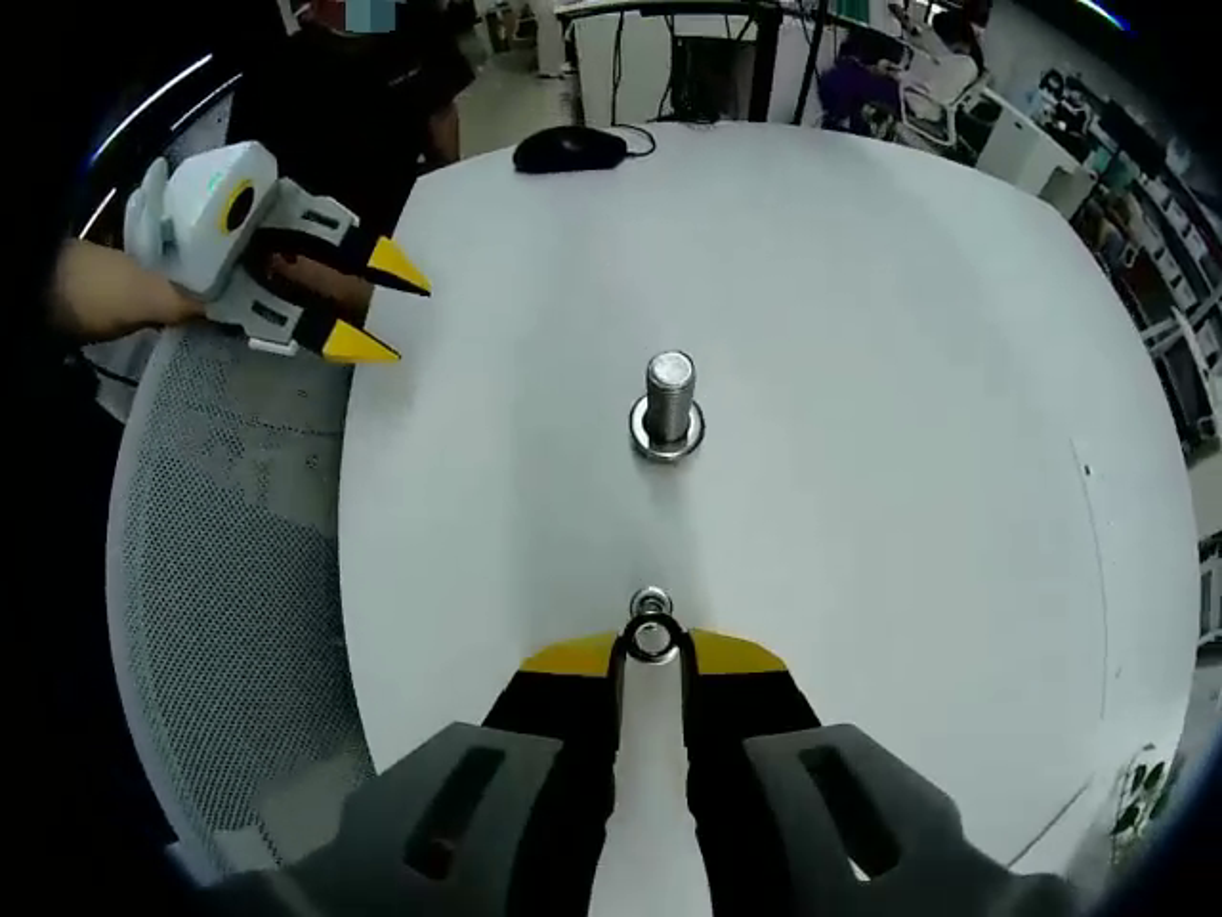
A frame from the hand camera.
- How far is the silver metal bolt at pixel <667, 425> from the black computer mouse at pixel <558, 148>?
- 31.2 cm.
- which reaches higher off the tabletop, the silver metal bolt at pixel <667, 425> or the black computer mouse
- The silver metal bolt.
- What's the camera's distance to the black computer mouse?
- 29.3 cm.
